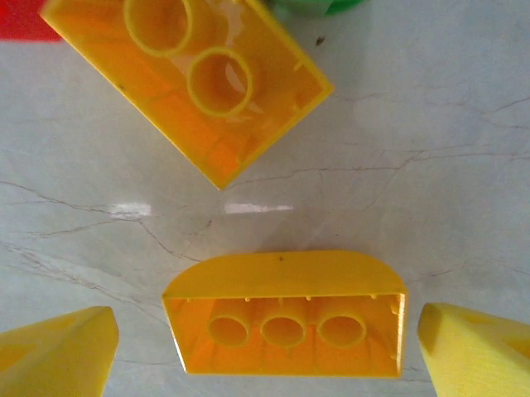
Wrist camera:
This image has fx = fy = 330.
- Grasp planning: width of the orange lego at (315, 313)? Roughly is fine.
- 0.04 m.
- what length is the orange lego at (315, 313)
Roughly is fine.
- 0.06 m.
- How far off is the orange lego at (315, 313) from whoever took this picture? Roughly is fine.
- 0.09 m.
